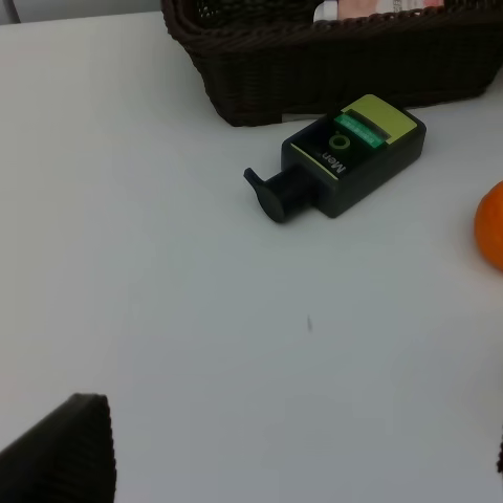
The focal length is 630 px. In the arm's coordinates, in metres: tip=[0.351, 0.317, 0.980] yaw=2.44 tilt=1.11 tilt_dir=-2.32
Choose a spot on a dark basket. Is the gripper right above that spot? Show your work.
Dark basket: pixel (269, 63)
Going straight down, the gripper lands: below the image
Gap right in the image: about -0.002 m
Gap up in the image: about 0.357 m
Image right, in the arm's axes = (cos(yaw), sin(yaw)) = (cos(2.44), sin(2.44)) = (-0.764, 0.645)
Image up, in the arm's axes = (-sin(yaw), cos(yaw)) = (-0.645, -0.764)
Move = gap right * image right + gap up * image up = -0.002 * (-0.764, 0.645) + 0.357 * (-0.645, -0.764) = (-0.229, -0.274) m
New position = tip + move = (0.351, 0.317) + (-0.229, -0.274) = (0.122, 0.043) m
Distance to move = sqrt((-0.229)^2 + (-0.274)^2) = 0.357 m
Lined up (within 0.02 m)? 0.357 >= 0.02, so no
